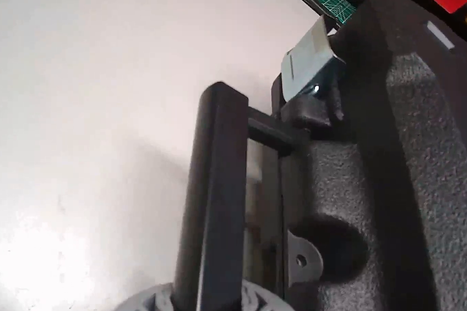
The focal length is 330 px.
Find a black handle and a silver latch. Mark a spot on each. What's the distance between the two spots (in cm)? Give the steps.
Black handle: at (211, 229), depth: about 10.9 cm
Silver latch: at (306, 62), depth: about 16.3 cm
Gap across the image: about 9.1 cm
Depth gap = 16.3 - 10.9 = 5.4 cm
Distance = sqrt(gap across the image^2 + depth gap^2) = sqrt(9.1^2 + 5.4^2) = 10.6 cm
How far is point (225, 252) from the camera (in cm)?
10.7
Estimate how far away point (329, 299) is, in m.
0.11
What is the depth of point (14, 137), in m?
0.16
